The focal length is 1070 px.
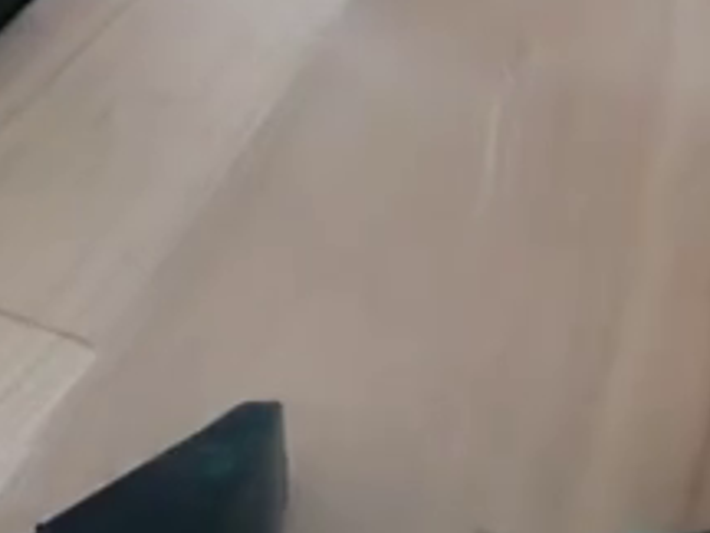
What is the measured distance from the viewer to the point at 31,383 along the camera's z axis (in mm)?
119

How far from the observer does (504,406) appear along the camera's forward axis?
117 mm

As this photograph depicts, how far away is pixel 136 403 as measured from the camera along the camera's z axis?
117 mm

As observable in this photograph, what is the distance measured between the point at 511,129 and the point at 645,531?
0.060 meters

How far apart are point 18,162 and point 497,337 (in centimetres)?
6.7

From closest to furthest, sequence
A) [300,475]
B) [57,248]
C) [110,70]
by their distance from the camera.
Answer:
[300,475]
[57,248]
[110,70]

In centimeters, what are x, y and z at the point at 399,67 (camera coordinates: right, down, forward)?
(0.7, -2.9, 15.4)

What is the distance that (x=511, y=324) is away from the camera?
12.4 centimetres

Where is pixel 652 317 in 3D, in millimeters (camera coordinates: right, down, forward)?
(36, 6, 125)

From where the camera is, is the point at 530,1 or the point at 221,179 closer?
the point at 221,179

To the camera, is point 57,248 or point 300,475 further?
point 57,248

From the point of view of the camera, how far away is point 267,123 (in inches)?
5.75

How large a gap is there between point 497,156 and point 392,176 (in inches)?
0.58

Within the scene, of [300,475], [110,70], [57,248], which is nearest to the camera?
[300,475]

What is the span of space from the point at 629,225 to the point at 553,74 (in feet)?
0.099

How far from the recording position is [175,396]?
11.8cm

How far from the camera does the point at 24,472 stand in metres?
0.112

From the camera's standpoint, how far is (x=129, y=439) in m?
0.115

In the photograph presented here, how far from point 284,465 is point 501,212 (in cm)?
4.6

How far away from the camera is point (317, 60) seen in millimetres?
155

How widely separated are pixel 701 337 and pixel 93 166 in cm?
8.0

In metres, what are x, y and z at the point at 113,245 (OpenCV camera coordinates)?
(-0.029, -0.003, 0.132)
